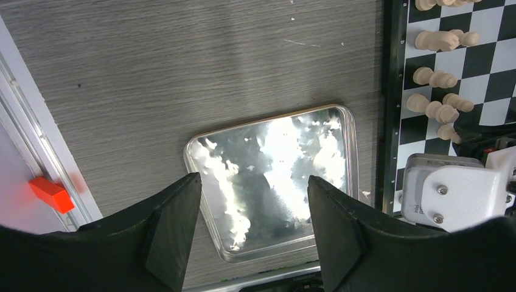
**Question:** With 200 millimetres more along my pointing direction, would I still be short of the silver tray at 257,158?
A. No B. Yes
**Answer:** A. No

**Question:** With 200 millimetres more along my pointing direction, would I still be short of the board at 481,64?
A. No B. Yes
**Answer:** A. No

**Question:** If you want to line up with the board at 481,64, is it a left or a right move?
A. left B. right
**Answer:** B. right

